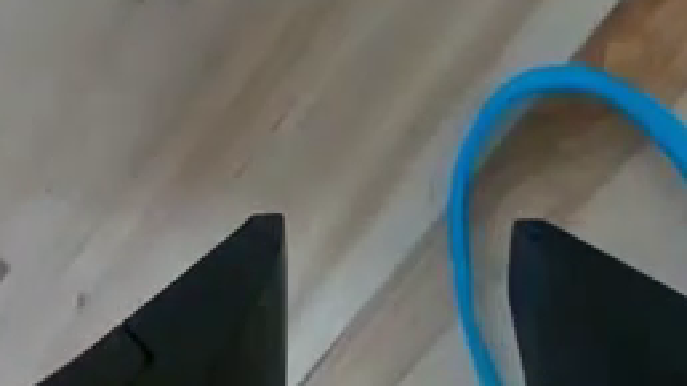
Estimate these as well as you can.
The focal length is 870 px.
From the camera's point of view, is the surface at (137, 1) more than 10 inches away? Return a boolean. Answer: False
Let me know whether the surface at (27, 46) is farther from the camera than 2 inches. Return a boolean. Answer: True
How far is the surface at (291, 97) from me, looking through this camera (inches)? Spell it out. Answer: Five inches
